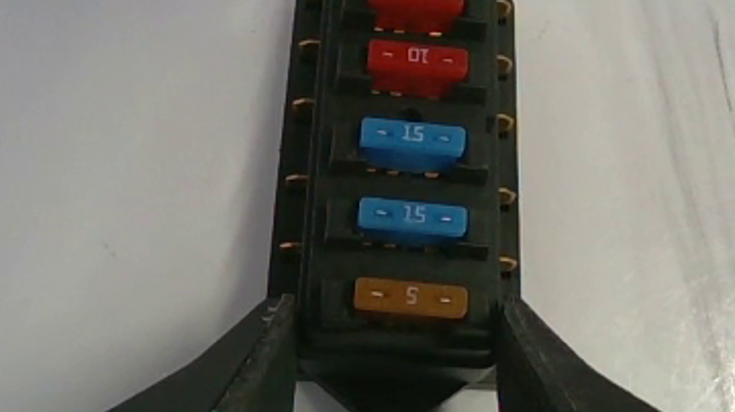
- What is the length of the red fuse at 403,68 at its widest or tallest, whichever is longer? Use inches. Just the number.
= 0.7
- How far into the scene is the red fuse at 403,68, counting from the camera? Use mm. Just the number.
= 151
